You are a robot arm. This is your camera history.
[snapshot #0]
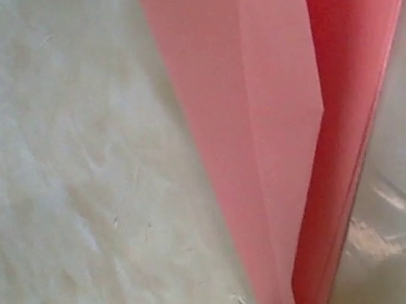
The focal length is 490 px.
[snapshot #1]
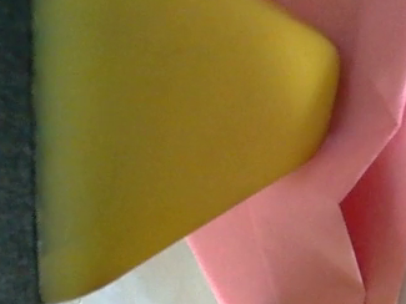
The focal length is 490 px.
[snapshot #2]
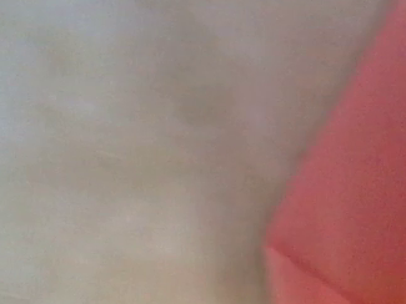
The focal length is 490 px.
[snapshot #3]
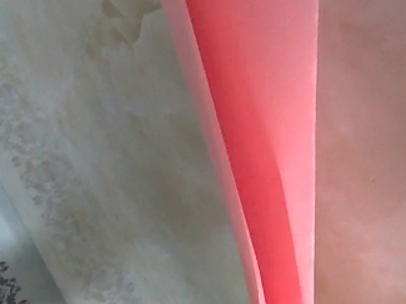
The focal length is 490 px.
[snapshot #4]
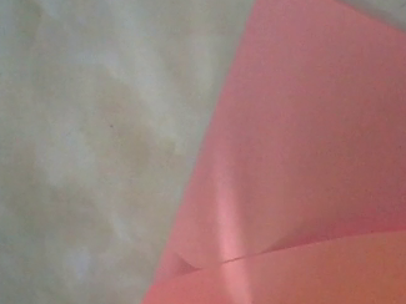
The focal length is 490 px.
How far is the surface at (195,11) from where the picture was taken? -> 9.3 cm
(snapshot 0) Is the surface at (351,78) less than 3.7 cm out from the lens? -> No
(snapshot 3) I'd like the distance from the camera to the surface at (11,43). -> 31.8 cm
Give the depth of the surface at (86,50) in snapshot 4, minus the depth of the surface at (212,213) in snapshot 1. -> 6.2 cm
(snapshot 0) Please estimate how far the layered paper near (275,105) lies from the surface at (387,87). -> 2.2 cm
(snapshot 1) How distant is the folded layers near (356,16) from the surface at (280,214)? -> 3.4 cm
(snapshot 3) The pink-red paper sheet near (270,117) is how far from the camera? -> 12.8 cm
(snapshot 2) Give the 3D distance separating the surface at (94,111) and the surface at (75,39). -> 1.4 cm
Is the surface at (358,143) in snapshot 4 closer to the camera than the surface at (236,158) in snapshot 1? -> No
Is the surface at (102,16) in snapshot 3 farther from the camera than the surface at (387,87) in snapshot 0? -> Yes
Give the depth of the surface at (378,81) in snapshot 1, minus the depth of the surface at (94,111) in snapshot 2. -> -3.9 cm
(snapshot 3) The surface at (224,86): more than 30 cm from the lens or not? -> No
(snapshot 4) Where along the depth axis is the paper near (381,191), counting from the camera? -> 7.2 cm
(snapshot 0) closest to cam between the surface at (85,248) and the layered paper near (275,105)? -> The layered paper near (275,105)
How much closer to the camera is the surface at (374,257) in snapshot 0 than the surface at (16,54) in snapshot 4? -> 6.3 cm
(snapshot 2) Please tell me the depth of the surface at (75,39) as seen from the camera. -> 9.6 cm
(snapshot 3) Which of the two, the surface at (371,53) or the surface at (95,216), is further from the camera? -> The surface at (95,216)
